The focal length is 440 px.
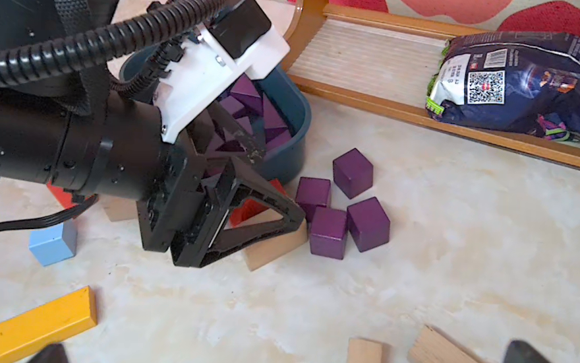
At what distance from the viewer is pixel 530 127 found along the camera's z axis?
0.439 m

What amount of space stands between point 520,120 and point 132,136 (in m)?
0.365

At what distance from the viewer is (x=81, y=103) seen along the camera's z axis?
0.207 metres

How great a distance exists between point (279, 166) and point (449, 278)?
0.171 meters

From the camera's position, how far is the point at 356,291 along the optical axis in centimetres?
38.8

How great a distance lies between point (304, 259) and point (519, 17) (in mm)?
429

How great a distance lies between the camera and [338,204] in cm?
44.1

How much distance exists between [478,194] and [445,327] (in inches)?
5.29

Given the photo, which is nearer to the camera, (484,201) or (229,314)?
(229,314)

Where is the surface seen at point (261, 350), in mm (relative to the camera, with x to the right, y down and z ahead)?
(-23, 120, 364)

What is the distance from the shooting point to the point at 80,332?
1.262 ft

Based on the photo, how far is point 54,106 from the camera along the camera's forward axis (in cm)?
21.2

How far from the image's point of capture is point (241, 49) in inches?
9.16

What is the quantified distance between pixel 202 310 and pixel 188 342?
2.6 centimetres

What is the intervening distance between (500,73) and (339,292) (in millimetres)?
243

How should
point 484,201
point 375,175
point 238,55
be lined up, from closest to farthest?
point 238,55 → point 484,201 → point 375,175

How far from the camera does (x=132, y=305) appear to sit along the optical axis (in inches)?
15.64

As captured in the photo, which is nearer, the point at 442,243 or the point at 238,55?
the point at 238,55

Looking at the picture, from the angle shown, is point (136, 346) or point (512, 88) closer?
point (136, 346)

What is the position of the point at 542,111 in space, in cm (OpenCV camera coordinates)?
(23.8, -6.4, 41.9)

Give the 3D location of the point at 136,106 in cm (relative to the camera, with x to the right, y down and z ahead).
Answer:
(-8.5, -3.9, 23.8)

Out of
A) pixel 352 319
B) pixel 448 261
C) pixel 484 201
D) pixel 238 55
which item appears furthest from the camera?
pixel 484 201

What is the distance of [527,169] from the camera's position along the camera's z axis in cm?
45.1
